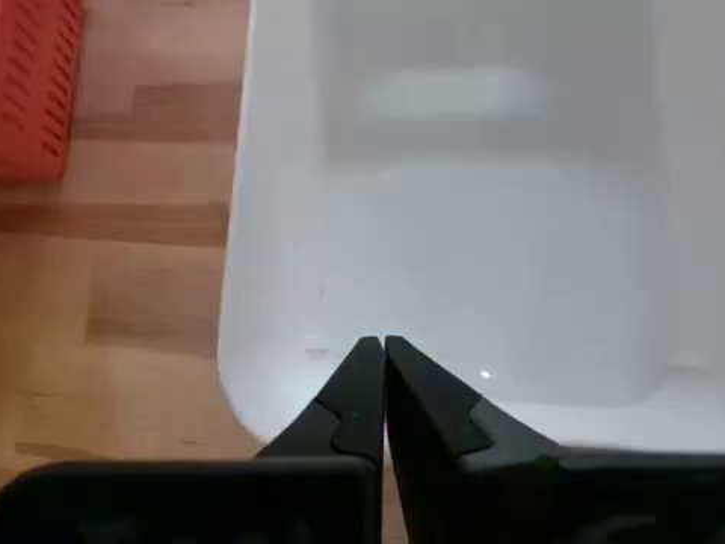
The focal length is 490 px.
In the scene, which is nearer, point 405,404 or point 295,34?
point 405,404

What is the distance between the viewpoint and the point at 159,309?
196 mm

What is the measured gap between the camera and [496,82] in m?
0.197

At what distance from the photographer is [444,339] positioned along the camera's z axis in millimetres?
183

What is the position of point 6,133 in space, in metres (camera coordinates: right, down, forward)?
(-0.125, -0.049, 0.165)

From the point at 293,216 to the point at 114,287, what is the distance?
0.082 metres

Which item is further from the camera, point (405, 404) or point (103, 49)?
point (103, 49)

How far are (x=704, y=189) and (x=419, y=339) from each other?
4.60 inches

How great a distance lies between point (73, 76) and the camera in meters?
0.207

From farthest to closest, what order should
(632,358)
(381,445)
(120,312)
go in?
(120,312)
(632,358)
(381,445)

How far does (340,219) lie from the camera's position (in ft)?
0.638

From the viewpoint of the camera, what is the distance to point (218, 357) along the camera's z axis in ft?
0.620

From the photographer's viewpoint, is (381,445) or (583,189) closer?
(381,445)

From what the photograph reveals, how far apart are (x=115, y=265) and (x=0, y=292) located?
55 mm

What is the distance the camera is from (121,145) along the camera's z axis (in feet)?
0.689

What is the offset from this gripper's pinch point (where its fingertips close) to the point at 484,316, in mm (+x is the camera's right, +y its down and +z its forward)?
(39, -2, 73)

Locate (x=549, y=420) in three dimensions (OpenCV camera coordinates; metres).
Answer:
(0.065, 0.052, 0.173)

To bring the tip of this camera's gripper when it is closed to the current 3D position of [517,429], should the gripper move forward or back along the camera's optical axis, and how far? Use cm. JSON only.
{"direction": "back", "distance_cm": 4.4}

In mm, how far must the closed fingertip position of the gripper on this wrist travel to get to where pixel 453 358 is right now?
78

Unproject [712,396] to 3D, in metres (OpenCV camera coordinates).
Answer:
(0.119, 0.042, 0.170)

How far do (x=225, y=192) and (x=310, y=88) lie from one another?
0.183ft

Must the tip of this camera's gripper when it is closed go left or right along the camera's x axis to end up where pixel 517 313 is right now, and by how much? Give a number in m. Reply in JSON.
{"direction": "right", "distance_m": 0.051}

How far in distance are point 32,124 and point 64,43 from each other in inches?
1.73

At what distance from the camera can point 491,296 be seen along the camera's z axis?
184 millimetres

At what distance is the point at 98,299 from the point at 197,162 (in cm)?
7.1

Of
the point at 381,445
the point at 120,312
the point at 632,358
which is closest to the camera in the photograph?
the point at 381,445

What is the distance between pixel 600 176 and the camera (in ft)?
0.612
